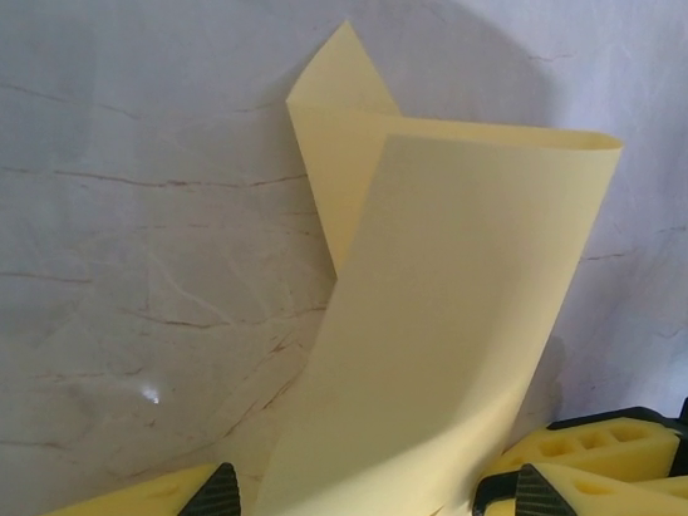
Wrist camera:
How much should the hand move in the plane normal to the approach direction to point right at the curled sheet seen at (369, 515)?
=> left by 0.1 cm; down by 1.4 cm
